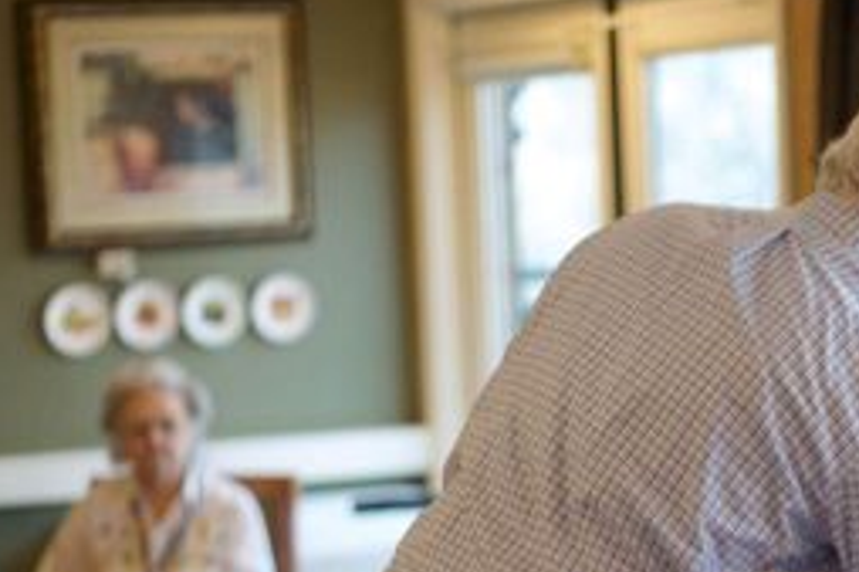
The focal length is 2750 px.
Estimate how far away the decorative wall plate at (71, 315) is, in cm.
684.8
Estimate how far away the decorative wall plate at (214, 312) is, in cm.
702.7
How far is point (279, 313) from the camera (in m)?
7.12
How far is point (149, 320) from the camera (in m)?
6.93
